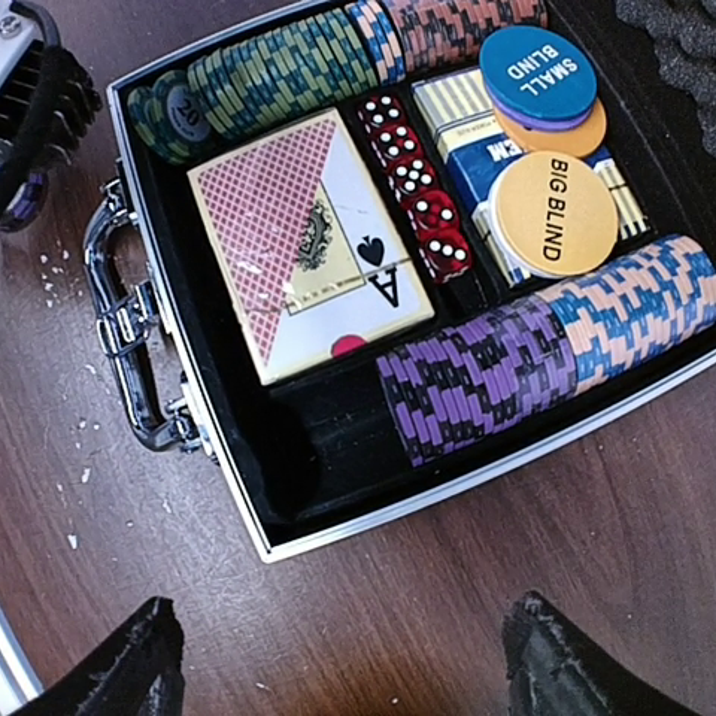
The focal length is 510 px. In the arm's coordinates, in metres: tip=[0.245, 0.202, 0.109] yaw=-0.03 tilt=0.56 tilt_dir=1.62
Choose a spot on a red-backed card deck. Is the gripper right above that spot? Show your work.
Red-backed card deck: at (322, 282)
Where the gripper would land: (355, 531)
Gap right in the picture ≈ -0.009 m
Gap up in the picture ≈ 0.090 m
Picture right, in the arm's axes = (cos(yaw), sin(yaw)) = (cos(-0.03), sin(-0.03)) = (1.000, -0.030)
Picture up, in the arm's axes = (-sin(yaw), cos(yaw)) = (0.030, 1.000)
Move = gap right × picture right + gap up × picture up = -0.009 × (1.000, -0.030) + 0.090 × (0.030, 1.000) = (-0.006, 0.090) m
Target = tip + move = (0.245, 0.202) + (-0.006, 0.090) = (0.239, 0.292) m
Distance to move = √((-0.006)² + 0.090²) = 0.090 m
Lined up (within 0.02 m)? 0.090 ≥ 0.02, so no
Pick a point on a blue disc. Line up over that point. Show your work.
Blue disc: at (534, 70)
Where the gripper would land: (355, 531)
Gap right in the picture ≈ 0.076 m
Gap up in the picture ≈ 0.171 m
Picture right, in the arm's axes = (cos(yaw), sin(yaw)) = (cos(-0.03), sin(-0.03)) = (1.000, -0.030)
Picture up, in the arm's axes = (-sin(yaw), cos(yaw)) = (0.030, 1.000)
Move = gap right × picture right + gap up × picture up = 0.076 × (1.000, -0.030) + 0.171 × (0.030, 1.000) = (0.081, 0.169) m
Target = tip + move = (0.245, 0.202) + (0.081, 0.169) = (0.326, 0.371) m
Distance to move = √(0.081² + 0.169²) = 0.187 m
Lined up already (within 0.02 m)? 0.187 ≥ 0.02, so no
